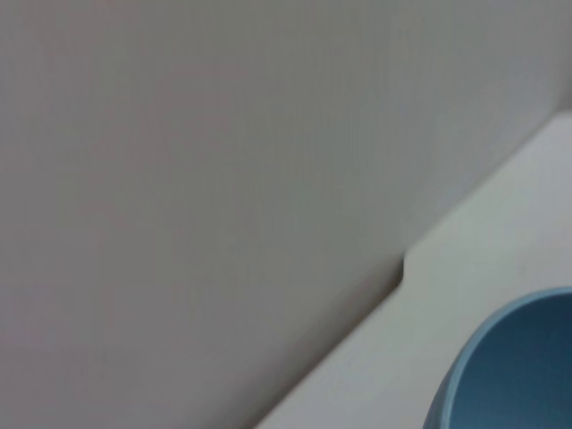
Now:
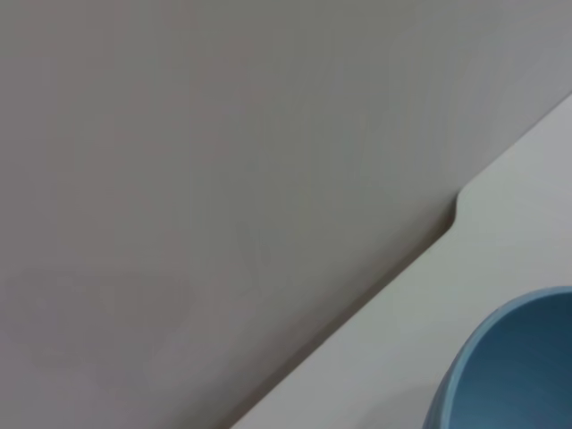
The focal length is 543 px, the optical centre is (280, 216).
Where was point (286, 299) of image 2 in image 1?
[248, 375]
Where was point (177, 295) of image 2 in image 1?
[142, 374]
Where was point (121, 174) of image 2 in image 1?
[93, 259]
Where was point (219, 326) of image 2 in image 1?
[183, 404]
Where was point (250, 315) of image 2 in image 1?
[213, 392]
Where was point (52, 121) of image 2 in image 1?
[33, 214]
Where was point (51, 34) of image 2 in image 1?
[36, 139]
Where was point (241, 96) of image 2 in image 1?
[204, 186]
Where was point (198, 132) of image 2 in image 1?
[165, 219]
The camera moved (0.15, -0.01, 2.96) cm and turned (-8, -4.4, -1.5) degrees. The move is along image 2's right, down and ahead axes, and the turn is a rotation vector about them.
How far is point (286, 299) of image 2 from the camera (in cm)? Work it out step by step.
In image 1: (248, 375)
Lens distortion: small
With the camera's turn undone = (248, 375) rotated by (8, 4.4, 1.5) degrees = (287, 295)
Shift in y = 295 - 299 = -4 px, too small to triangulate
Estimated depth ≈ 40.1 cm
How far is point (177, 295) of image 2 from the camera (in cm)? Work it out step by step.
In image 1: (142, 374)
Lens distortion: small
With the camera's turn undone = (142, 374) rotated by (8, 4.4, 1.5) degrees = (186, 290)
Shift in x = 186 - 177 = 9 px, too small to triangulate
Estimated depth ≈ 32.3 cm
